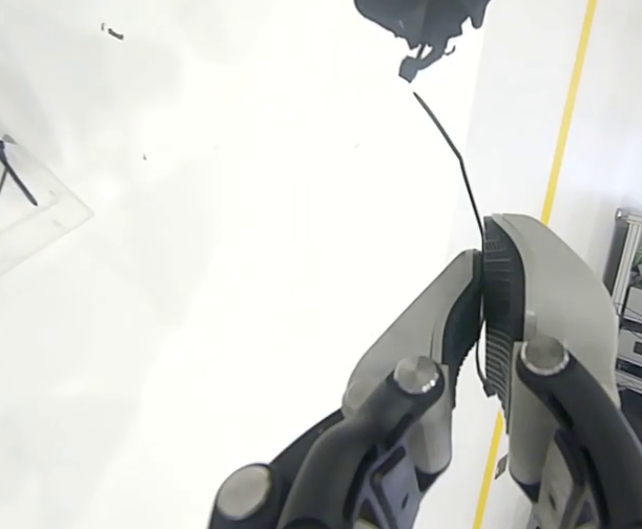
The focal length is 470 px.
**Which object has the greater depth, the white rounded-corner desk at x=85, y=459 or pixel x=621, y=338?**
pixel x=621, y=338

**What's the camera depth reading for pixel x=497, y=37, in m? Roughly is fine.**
1.57

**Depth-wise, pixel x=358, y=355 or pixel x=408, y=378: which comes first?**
pixel x=408, y=378

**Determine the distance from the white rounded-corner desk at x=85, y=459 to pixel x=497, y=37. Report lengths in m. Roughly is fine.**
1.70

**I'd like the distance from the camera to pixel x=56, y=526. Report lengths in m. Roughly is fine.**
0.42

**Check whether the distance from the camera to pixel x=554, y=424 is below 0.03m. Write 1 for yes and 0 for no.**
0

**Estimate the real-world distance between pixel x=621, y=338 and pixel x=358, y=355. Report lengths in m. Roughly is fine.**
2.99

